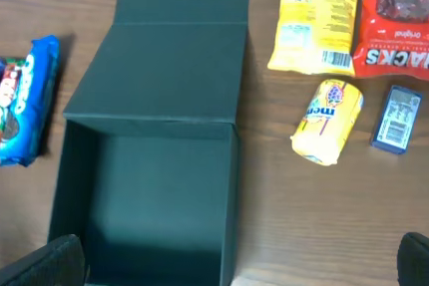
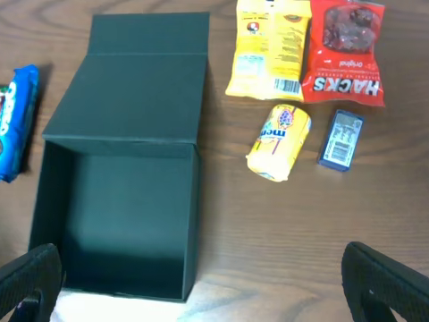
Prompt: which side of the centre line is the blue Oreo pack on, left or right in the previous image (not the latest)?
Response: Left

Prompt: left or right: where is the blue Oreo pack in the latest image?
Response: Left

